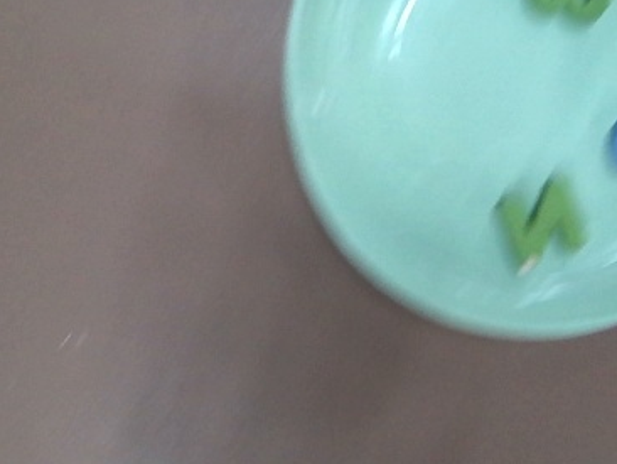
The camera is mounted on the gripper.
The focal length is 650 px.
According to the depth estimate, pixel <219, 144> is 26.6 centimeters from the camera.
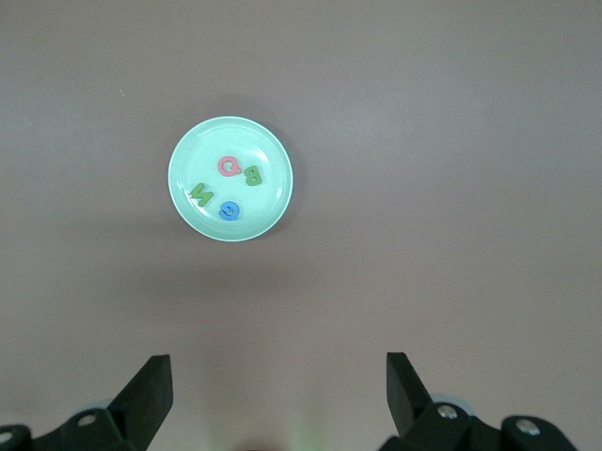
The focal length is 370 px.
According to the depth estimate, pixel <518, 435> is 9.2 centimeters from the camera.
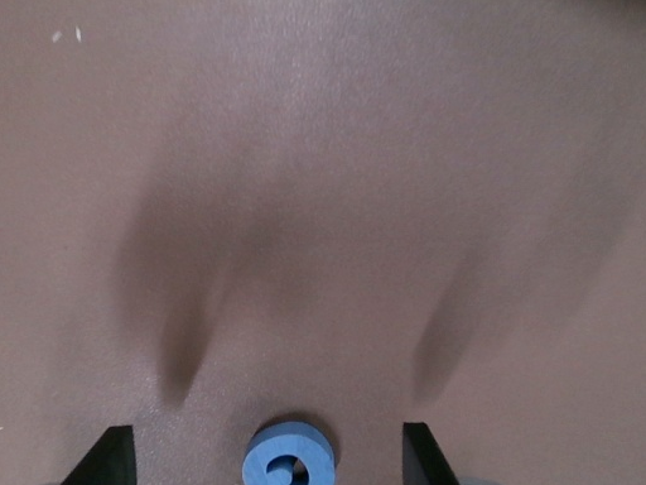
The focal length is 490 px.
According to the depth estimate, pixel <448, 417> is 17.1 centimeters from the camera.
